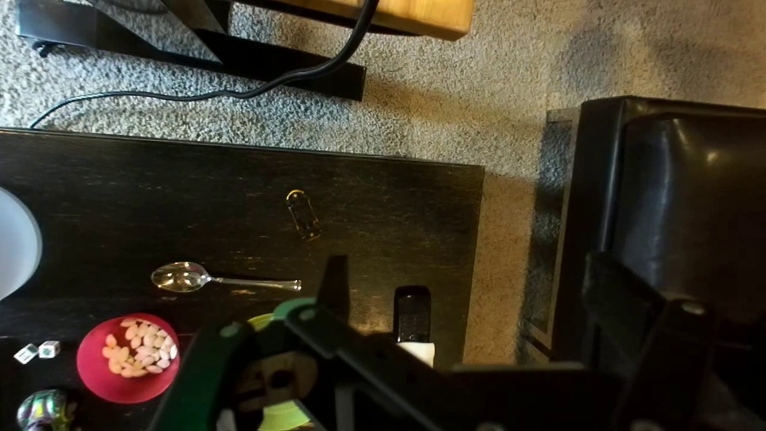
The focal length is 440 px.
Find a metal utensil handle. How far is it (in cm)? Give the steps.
Location: (261, 283)
Endpoints: (218, 283), (301, 285)
Span in pixels = √((301 − 218)² + (285 − 283)²) = 83 px
Actual span ≈ 11.5 cm
Distance from the camera = focal length × actual span ÷ span in pixels = 440 × 11.5 ÷ 83 = 61.0 cm
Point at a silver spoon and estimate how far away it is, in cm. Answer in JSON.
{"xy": [179, 277], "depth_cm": 60.3}
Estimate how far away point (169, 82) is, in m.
0.941
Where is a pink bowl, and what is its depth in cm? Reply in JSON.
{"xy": [123, 391], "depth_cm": 60.0}
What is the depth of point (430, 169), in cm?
65.5
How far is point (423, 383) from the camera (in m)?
0.083
